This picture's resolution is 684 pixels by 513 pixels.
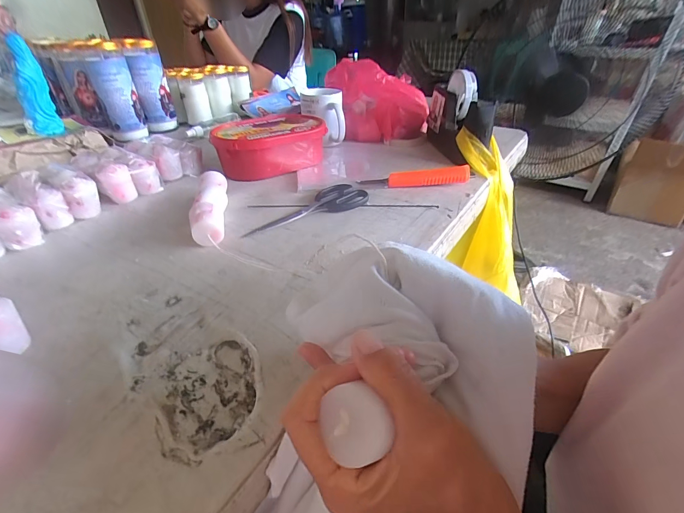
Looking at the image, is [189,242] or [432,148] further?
[432,148]

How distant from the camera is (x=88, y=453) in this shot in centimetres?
21.6

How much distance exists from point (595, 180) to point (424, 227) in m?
2.22

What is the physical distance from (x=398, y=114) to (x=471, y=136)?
0.560 ft

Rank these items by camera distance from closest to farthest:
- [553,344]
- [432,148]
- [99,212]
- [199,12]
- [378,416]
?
1. [378,416]
2. [99,212]
3. [432,148]
4. [553,344]
5. [199,12]

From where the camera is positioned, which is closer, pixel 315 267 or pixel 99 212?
pixel 315 267

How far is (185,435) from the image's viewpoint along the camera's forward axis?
0.23 m

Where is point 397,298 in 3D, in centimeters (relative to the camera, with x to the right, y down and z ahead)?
(3.4, 2.5, 21.1)

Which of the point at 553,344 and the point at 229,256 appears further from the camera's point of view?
the point at 553,344

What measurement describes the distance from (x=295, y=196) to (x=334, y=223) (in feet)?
0.33

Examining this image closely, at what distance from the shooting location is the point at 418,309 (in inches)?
8.29

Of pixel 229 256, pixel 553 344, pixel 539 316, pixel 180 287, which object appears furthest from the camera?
pixel 539 316

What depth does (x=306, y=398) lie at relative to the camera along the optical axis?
0.526ft

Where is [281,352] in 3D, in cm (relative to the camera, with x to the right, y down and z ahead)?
(-4.9, 7.8, 28.0)

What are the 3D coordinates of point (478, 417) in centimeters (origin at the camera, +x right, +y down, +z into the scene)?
(7.7, 9.1, 19.6)

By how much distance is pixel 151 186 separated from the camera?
1.700 feet

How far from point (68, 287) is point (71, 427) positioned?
6.93 inches

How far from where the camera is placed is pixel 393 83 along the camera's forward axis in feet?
2.31

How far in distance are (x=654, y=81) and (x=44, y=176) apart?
2.44 metres

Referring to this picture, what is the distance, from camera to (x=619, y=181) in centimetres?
190.4

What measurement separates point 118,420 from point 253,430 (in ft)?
0.30

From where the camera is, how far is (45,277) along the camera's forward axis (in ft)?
1.20

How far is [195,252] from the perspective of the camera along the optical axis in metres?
0.39
